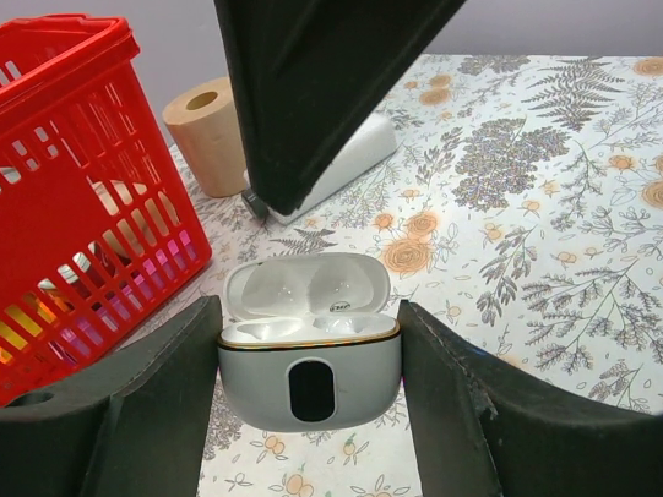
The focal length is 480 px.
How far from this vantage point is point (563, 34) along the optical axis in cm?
63.1

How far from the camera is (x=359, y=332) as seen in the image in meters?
0.132

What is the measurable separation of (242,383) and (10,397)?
36.5 cm

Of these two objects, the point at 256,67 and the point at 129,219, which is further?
the point at 129,219

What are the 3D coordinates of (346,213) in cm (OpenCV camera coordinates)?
(1.5, -3.6, 50.3)

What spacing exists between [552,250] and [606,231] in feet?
0.148

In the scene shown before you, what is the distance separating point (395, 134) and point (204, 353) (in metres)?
0.503

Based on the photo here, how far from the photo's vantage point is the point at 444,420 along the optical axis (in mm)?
96

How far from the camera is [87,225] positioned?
0.379 m

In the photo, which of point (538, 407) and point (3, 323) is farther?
point (3, 323)

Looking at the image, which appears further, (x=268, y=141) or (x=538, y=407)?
(x=268, y=141)

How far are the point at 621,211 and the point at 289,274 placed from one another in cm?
36.1

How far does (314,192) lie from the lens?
513mm

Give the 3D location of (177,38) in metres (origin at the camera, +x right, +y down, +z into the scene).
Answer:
(-0.243, -0.331, 0.747)

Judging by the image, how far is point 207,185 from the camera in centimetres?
58.4

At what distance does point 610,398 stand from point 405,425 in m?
0.129

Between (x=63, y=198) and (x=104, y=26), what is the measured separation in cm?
13.8

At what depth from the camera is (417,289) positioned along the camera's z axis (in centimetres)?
40.4

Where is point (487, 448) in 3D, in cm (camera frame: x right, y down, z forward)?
(2.4, 3.1, 7.4)

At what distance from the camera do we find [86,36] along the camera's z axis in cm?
39.8

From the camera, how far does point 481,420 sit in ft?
0.251

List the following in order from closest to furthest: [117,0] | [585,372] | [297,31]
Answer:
[297,31] < [585,372] < [117,0]

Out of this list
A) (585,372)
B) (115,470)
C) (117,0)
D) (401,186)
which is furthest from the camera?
(117,0)
